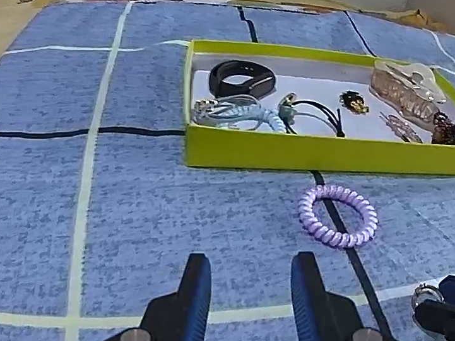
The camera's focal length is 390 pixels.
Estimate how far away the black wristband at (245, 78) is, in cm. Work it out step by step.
Actual span ~ 6.1 cm
Edges: (208, 78), (275, 79)
Apparent span = sqrt((275 - 208)**2 + (79 - 78)**2) = 67 px
Distance = focal length * actual span / apparent span = 390 * 6.1 / 67 = 35.5 cm
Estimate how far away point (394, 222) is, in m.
0.254
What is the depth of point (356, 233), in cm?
23.3
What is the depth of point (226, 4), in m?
0.547
